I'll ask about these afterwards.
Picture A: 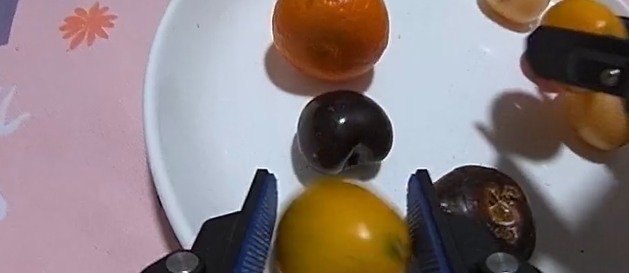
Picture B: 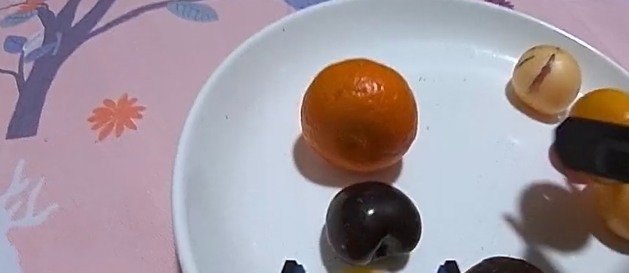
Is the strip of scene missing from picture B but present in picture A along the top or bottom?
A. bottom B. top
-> A. bottom
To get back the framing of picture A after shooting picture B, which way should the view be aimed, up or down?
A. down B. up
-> A. down
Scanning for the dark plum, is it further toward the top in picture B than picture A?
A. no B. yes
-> A. no
